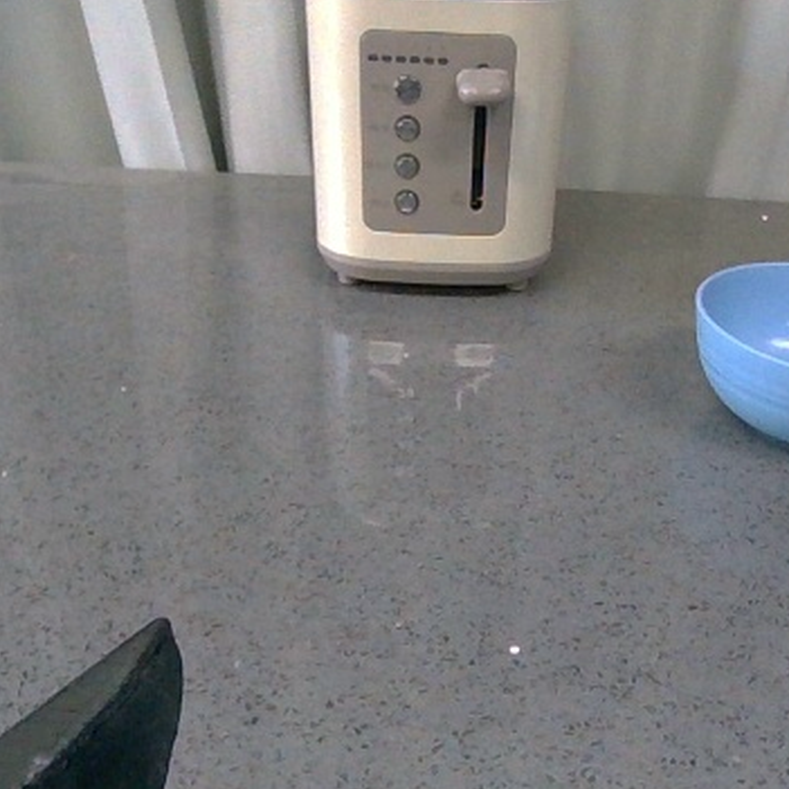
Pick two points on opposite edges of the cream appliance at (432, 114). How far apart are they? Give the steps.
Physical span ≈ 14.2 cm
Endpoints: (313, 114), (560, 114)
Span in the image = 560 − 313 = 247 px
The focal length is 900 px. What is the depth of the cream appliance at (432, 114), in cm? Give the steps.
Depth = focal length × physical span ÷ span in the image = 900 × 14.2 ÷ 247 = 51.7 cm
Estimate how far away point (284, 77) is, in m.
0.733
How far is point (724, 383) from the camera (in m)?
0.419
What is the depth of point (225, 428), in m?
0.430
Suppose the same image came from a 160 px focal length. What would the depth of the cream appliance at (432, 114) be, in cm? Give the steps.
Depth = focal length × physical span ÷ span in the image = 160 × 14.2 ÷ 247 = 9.2 cm
